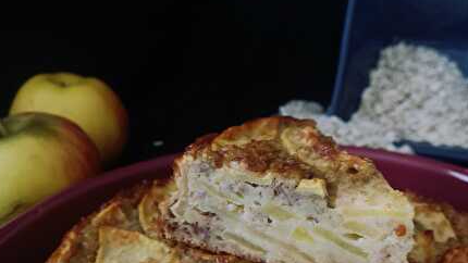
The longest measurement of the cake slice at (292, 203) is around 101 millimeters.
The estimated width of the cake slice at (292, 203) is 59 millimeters.
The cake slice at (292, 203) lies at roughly 440 millimeters from the camera.
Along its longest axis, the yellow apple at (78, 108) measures 68 millimeters.
